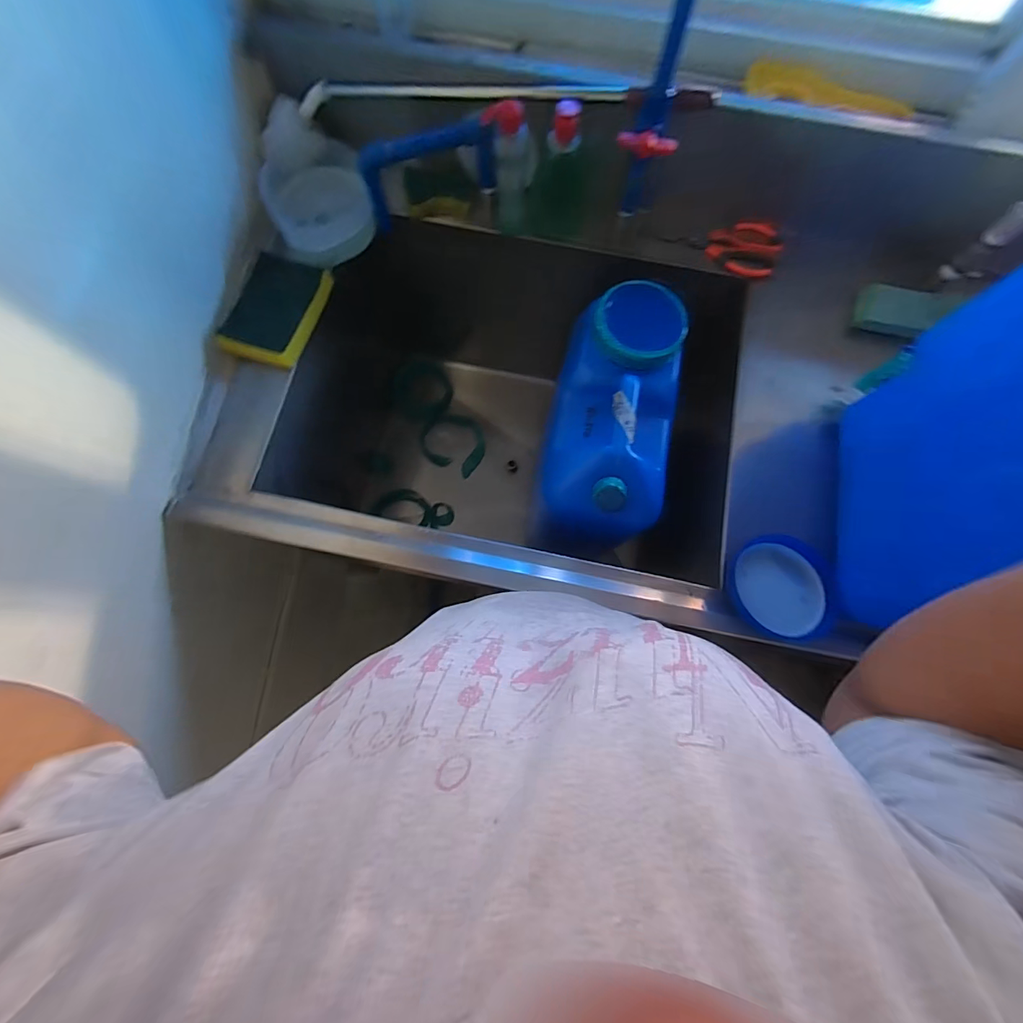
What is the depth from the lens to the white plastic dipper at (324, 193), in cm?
61.3
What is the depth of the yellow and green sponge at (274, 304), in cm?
59.2
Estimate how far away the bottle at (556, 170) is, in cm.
59.3
